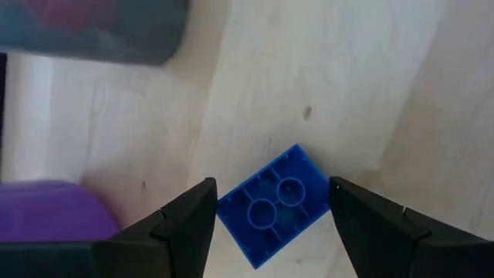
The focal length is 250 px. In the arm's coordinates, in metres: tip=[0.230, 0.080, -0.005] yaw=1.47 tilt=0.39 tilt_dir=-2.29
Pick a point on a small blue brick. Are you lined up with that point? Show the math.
Small blue brick: at (275, 205)
Where the gripper would land: (272, 185)
Error right in the picture ≈ 0.003 m
Error up in the picture ≈ -0.008 m
Picture right, in the arm's axes = (cos(yaw), sin(yaw)) = (cos(1.47), sin(1.47)) = (0.101, 0.995)
Picture up, in the arm's axes = (-sin(yaw), cos(yaw)) = (-0.995, 0.101)
Move = error right × picture right + error up × picture up = 0.003 × (0.101, 0.995) + (-0.008) × (-0.995, 0.101) = (0.008, 0.002) m
Target = tip + move = (0.230, 0.080) + (0.008, 0.002) = (0.238, 0.082) m
Length of the move = √(0.008² + 0.002²) = 0.008 m
Lined up (within 0.02 m)? 0.008 < 0.02, so yes
